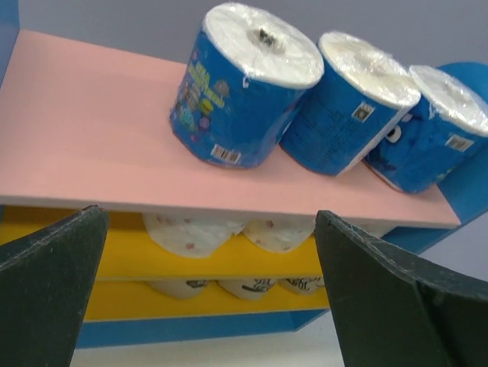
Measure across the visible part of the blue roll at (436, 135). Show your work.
Real size ≈ 13.2 cm
Edge pixels: (408, 192), (462, 83)
Size in pixels = √((462 − 408)² + (192 − 83)²) = 122 px
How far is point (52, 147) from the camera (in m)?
0.27
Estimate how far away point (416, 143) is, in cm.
36.4
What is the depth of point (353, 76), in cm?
30.6
